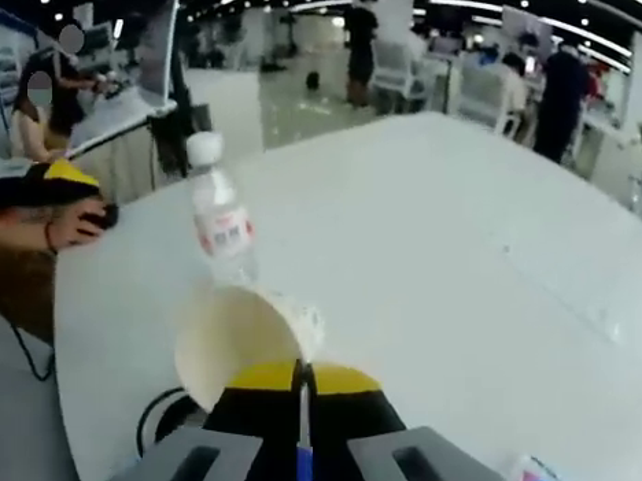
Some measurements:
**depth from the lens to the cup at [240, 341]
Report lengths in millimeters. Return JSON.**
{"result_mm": 128}

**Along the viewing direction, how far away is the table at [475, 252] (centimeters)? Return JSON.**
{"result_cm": 37.4}

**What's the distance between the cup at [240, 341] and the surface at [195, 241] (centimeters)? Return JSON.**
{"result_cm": 30.5}

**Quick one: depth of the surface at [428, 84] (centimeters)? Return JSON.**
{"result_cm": 280.1}

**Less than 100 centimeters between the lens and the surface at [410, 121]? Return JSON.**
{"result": true}

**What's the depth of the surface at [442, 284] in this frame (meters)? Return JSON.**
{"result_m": 0.333}

